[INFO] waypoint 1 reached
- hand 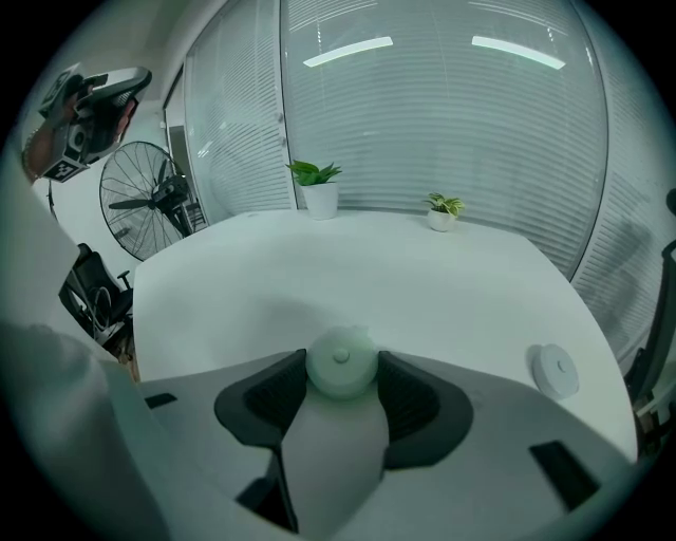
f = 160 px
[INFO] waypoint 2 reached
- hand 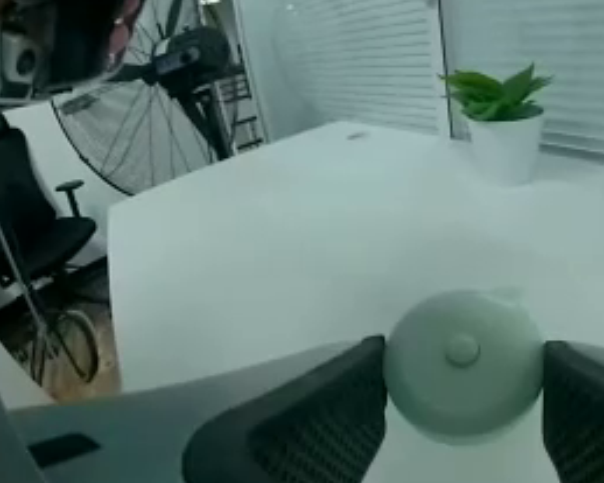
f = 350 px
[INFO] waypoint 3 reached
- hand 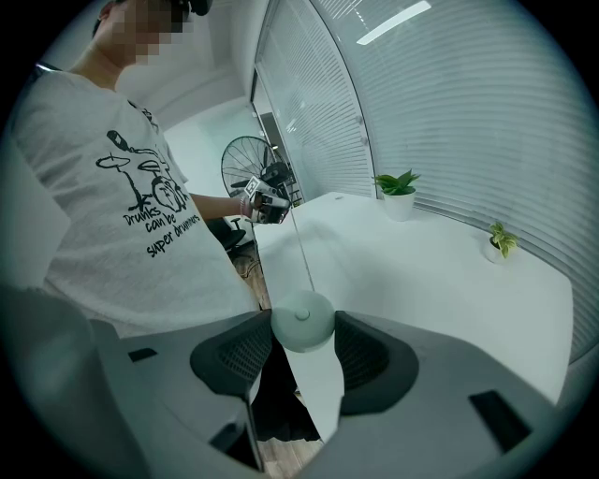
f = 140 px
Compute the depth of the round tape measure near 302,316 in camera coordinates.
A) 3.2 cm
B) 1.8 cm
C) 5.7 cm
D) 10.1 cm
D)
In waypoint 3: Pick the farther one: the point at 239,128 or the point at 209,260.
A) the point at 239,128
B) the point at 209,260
A)
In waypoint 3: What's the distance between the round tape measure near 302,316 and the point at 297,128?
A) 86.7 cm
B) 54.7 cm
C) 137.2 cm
C)
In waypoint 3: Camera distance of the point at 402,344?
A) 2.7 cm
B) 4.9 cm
B)
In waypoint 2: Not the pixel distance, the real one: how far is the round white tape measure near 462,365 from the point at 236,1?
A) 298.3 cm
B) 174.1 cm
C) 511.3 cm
B)
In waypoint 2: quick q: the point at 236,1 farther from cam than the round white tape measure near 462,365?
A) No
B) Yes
B)
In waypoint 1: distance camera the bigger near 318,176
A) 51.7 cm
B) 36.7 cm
B)
